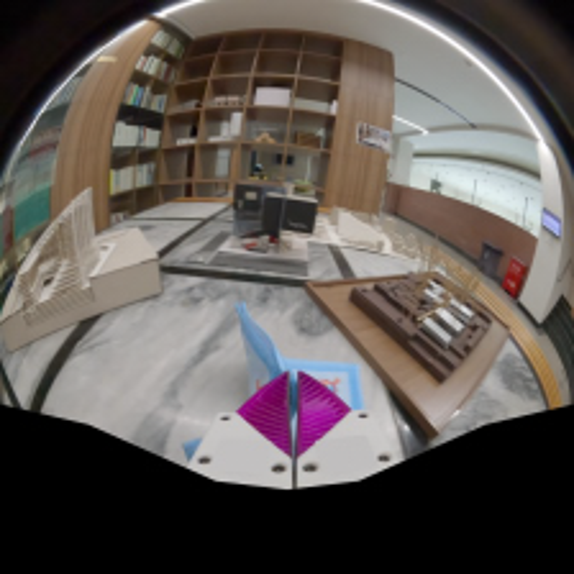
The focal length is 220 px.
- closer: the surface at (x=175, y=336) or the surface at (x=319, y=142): surface at (x=175, y=336)
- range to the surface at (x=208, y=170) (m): 2.8
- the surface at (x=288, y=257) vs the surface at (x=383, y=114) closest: surface at (x=288, y=257)
